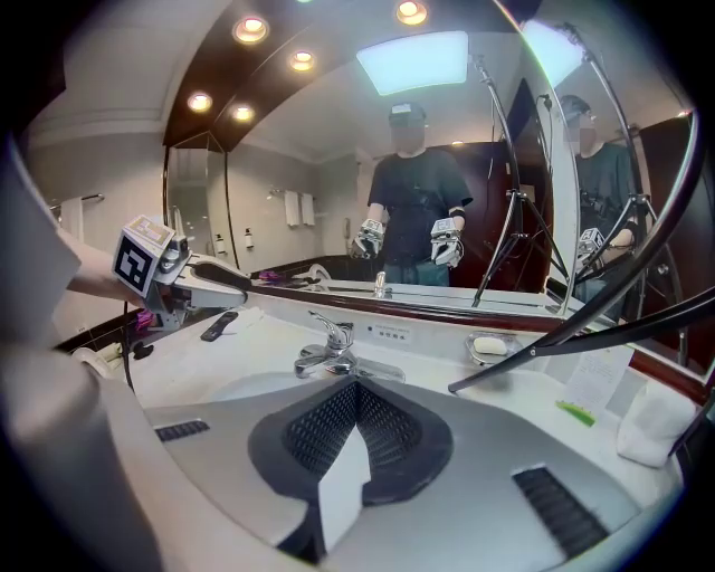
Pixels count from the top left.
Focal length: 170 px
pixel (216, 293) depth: 185 mm
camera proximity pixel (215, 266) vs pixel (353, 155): Pixel (215, 266)
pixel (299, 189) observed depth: 1672 mm
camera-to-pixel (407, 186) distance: 784 mm
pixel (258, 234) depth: 1374 mm
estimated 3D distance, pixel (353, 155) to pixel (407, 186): 1320 mm
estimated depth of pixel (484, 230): 1176 mm
